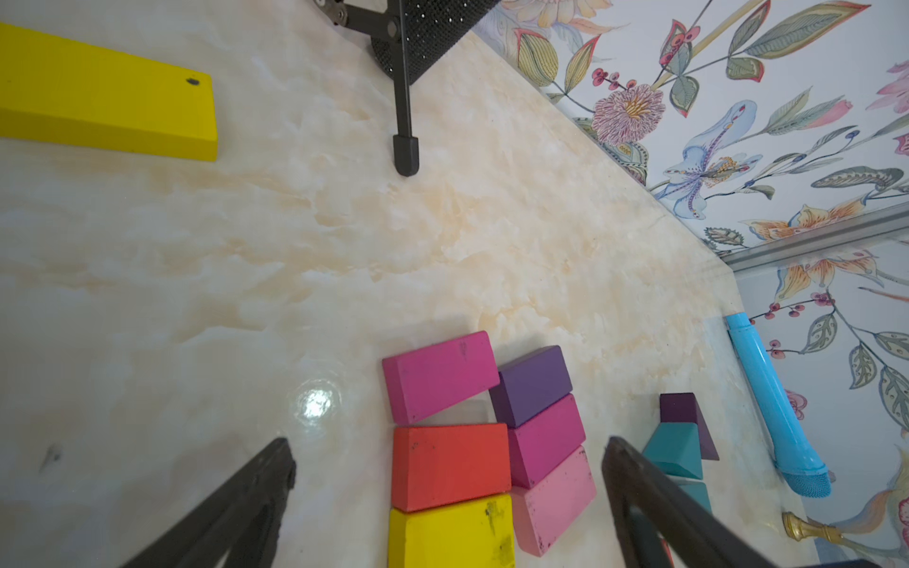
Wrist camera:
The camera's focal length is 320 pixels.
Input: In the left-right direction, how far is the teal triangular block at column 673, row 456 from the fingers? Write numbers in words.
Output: one hundred seventy-three millimetres right
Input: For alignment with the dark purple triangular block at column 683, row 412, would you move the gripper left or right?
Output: right
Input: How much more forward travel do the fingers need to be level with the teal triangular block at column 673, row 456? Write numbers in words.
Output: ninety-nine millimetres
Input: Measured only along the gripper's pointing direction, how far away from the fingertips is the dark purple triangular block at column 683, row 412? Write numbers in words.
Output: one hundred forty-one millimetres
